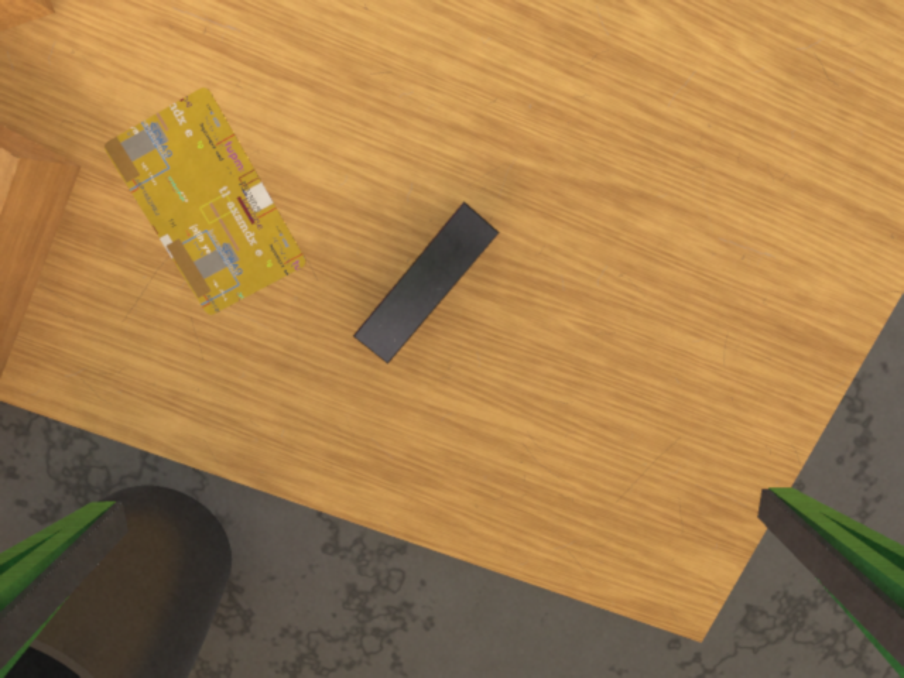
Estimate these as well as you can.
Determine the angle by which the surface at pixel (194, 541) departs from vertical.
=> about 7 deg
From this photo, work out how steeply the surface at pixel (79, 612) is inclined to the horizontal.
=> about 88 deg
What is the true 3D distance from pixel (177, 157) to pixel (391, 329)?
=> about 123 millimeters
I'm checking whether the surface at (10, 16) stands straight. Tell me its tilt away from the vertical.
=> about 0 deg
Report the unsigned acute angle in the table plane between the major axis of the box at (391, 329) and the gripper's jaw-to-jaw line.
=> about 49 deg
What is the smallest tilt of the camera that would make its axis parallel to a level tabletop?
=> about 78 deg
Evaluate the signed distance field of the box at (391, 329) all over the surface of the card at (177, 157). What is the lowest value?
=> about 37 millimeters
